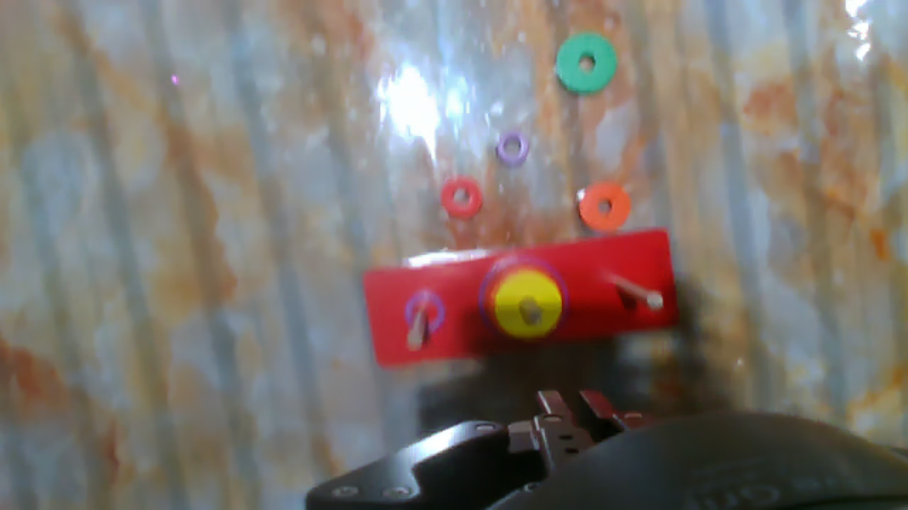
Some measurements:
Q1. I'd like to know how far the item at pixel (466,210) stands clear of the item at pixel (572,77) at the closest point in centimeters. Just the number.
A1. 7.6

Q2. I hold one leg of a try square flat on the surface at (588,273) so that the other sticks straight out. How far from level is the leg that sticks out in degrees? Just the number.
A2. 88

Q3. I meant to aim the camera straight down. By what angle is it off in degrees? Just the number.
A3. 6

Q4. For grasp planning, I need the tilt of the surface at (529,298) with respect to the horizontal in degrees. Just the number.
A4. 8

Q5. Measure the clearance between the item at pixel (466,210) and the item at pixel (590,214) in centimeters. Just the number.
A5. 5.9

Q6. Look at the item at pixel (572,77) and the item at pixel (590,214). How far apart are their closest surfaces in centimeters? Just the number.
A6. 5.1

